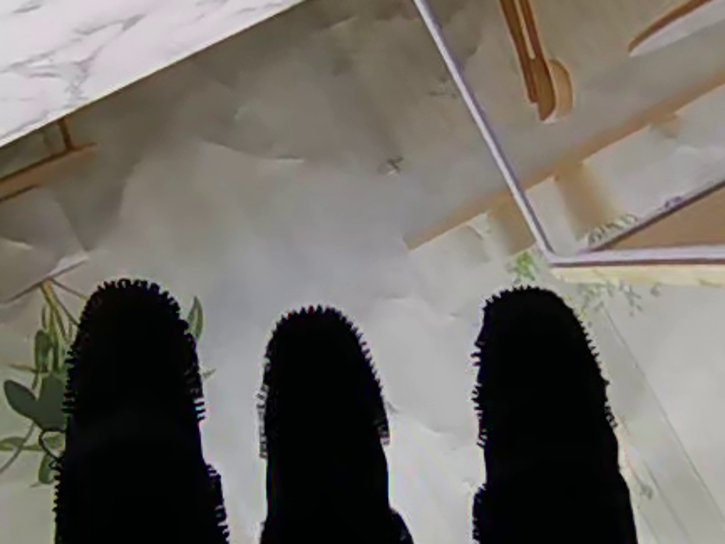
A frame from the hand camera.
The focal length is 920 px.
Between the spot at <42, 491> and the spot at <327, 203>, how far is it? Measure in cm. Answer in JSON.
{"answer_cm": 28.5}
What's the distance to the spot at <617, 343> from the camera position? Measure in cm. Answer in JSON.
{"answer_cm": 68.1}
Checking: how far is the spot at <662, 409> from my camera right now? Measure in cm. Answer in JSON.
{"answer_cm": 67.9}
What distance separates the spot at <436, 354> from the camera? Measure in cm. Answer in JSON.
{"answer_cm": 67.3}
Tell me how far into the scene the spot at <605, 14> sits, measured from the camera. Measure in cm. Answer in JSON.
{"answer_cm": 70.4}
Tell me the distance from the viewpoint to the spot at <327, 203>. Measure in cm. Answer in JSON.
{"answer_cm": 67.9}
the camera and the spot at <42, 491> more than 30 cm apart? Answer in JSON.
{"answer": true}
